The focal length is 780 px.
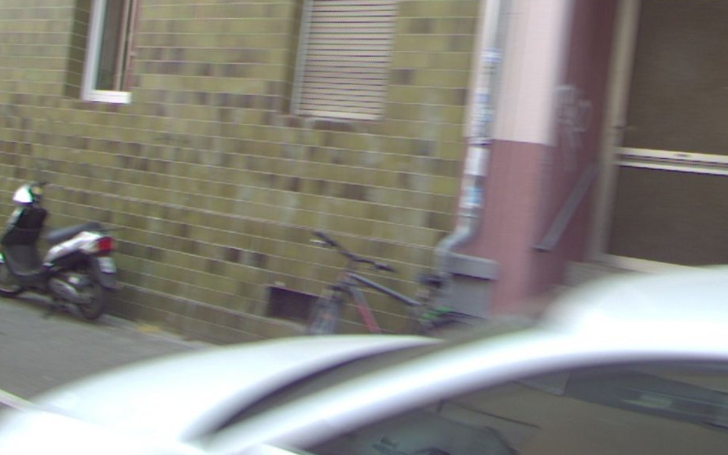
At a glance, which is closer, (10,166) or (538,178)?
(538,178)

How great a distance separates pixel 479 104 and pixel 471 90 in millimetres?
112

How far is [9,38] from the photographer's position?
8193 millimetres

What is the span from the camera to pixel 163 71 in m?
6.99

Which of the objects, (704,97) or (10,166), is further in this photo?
(10,166)

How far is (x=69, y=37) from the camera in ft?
25.3

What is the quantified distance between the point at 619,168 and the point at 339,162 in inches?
89.2

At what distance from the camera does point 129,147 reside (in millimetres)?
7200

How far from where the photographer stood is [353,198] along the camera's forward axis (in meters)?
5.93

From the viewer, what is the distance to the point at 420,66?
18.7ft

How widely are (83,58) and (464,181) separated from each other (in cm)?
448

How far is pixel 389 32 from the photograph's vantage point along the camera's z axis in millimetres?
6093

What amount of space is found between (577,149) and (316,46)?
227cm

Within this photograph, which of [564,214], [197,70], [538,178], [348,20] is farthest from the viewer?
[197,70]

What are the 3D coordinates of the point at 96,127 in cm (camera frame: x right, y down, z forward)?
(-258, -93, 743)

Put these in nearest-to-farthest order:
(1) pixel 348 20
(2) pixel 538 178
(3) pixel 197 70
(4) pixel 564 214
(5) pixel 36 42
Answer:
(2) pixel 538 178, (4) pixel 564 214, (1) pixel 348 20, (3) pixel 197 70, (5) pixel 36 42

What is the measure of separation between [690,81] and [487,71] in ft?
6.06

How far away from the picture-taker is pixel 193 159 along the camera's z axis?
6.81m

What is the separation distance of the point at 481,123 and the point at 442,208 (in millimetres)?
645

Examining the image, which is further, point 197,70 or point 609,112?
point 197,70

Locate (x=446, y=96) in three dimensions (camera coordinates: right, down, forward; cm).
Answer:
(59, -91, 555)

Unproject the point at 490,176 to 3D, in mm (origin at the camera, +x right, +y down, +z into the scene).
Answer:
(875, -344, 5399)

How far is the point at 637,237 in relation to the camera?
20.3 feet
